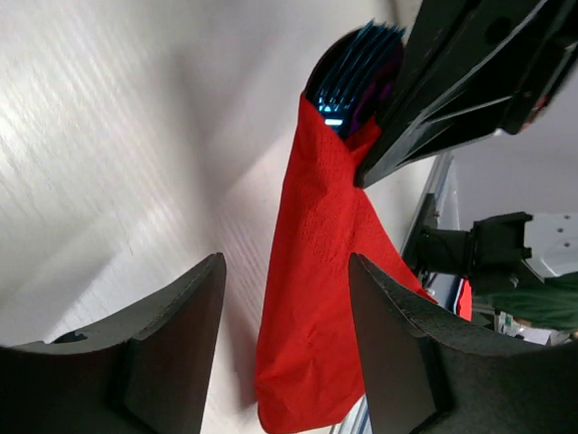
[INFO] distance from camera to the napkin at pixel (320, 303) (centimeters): 20.9
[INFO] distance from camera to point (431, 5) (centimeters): 16.7
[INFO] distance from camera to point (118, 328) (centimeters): 8.0
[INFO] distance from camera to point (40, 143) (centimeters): 12.9
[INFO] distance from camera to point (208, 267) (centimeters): 12.8
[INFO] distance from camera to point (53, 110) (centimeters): 13.3
